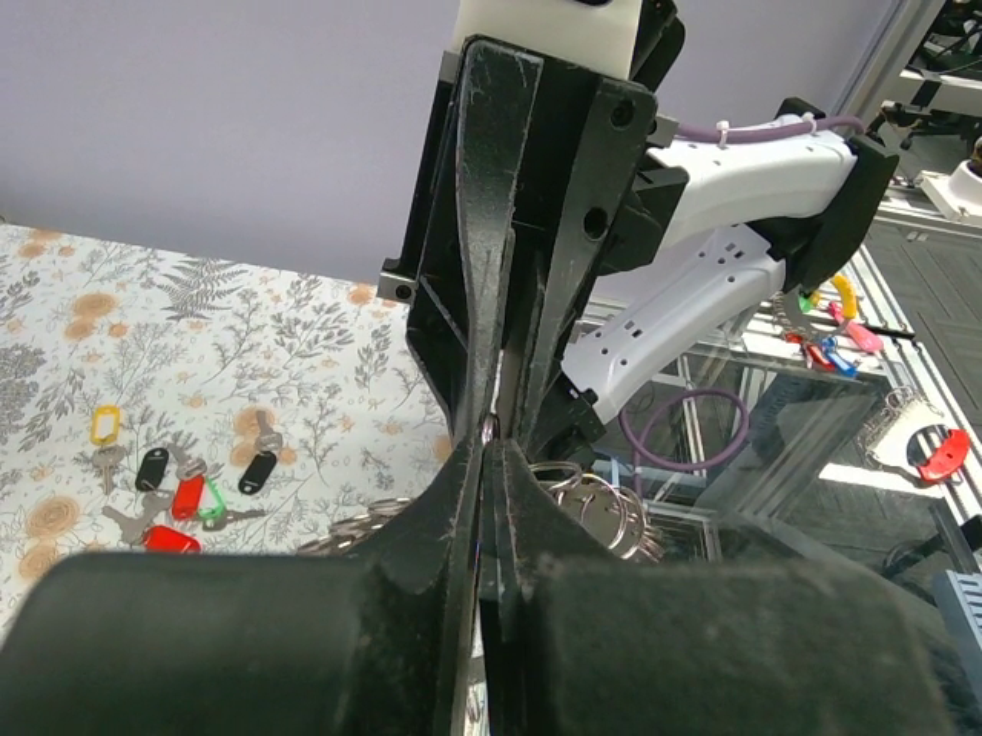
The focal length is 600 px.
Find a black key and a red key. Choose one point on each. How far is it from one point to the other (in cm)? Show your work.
Black key: pixel (151, 471), depth ≈ 54.5 cm
Red key: pixel (161, 537), depth ≈ 50.3 cm
Difference across the image ≈ 6.0 cm
Depth difference = 54.5 - 50.3 = 4.2 cm
Distance = sqrt(difference across the image^2 + depth difference^2) = sqrt(6.0^2 + 4.2^2) = 7.3 cm
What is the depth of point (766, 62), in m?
0.596
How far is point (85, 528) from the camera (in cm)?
50.5
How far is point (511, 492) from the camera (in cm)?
10.4
